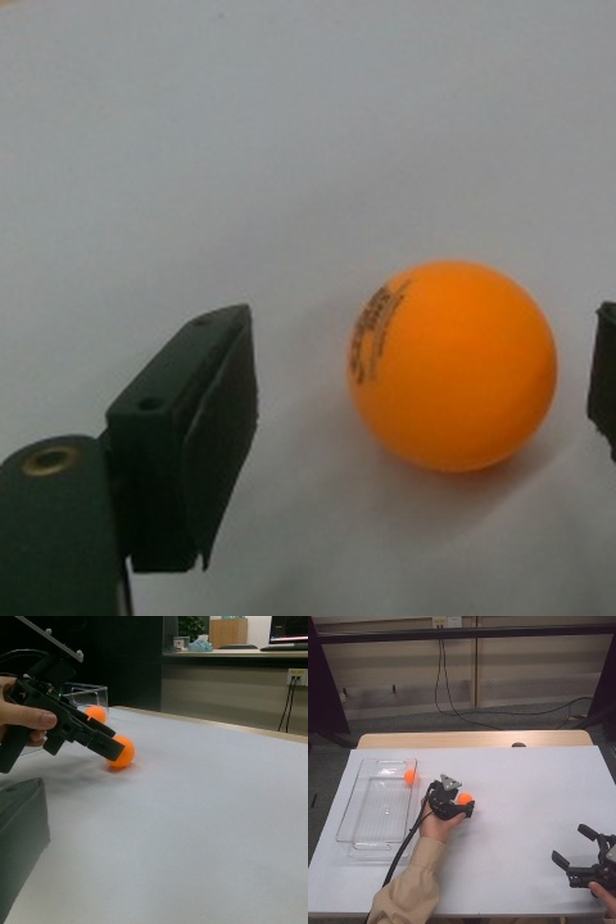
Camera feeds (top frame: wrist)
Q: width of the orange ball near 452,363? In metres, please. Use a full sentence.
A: The orange ball near 452,363 has a width of 0.037 metres.
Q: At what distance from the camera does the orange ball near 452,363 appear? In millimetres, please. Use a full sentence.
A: Relative to the camera, the orange ball near 452,363 sits at a depth of 93 millimetres.
